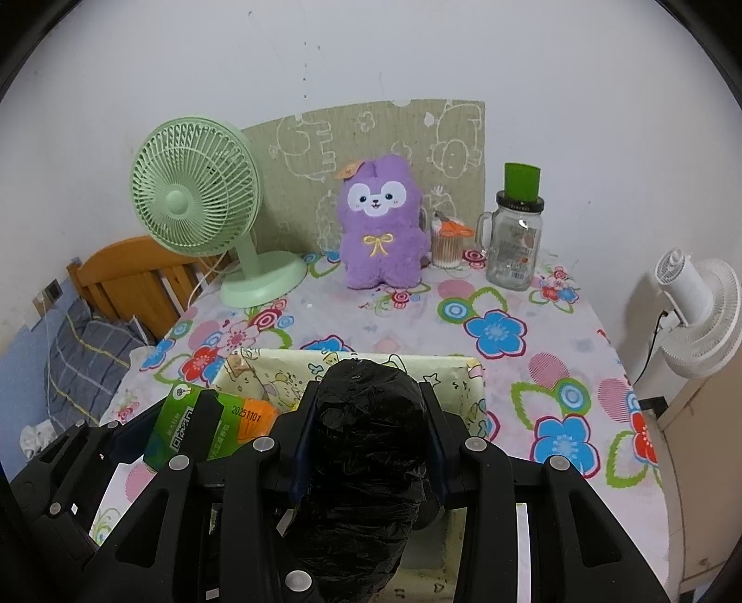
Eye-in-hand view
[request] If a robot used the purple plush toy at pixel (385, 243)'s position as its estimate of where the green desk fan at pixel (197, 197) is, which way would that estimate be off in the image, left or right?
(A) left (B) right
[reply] B
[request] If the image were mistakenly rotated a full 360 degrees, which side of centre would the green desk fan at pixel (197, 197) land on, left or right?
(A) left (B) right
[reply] A
